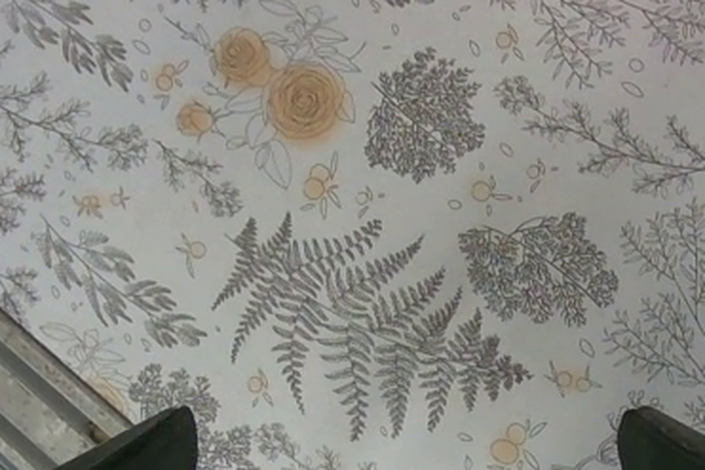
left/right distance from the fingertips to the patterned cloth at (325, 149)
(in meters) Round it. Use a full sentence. The horizontal offset in the image from the tool tip to the patterned cloth at (325, 149) is 0.04 m left.
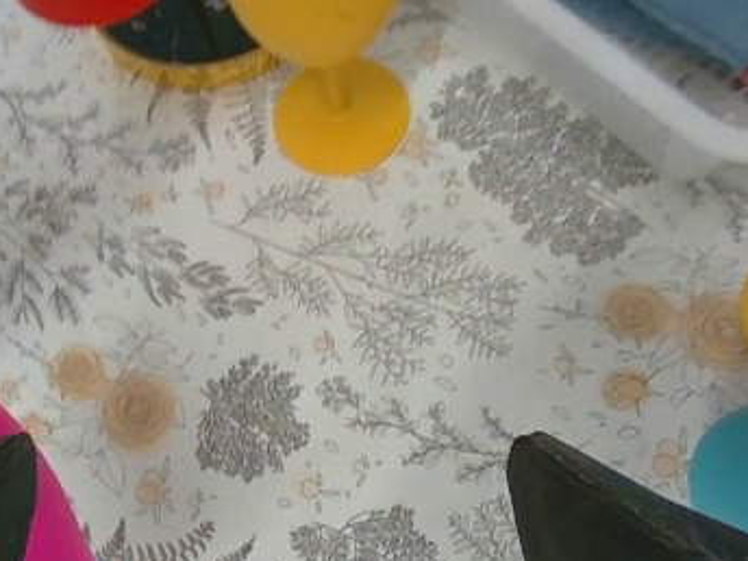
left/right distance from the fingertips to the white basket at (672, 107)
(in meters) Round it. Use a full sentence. The horizontal offset in the image from the tool tip to the white basket at (672, 107) is 0.15 m right.
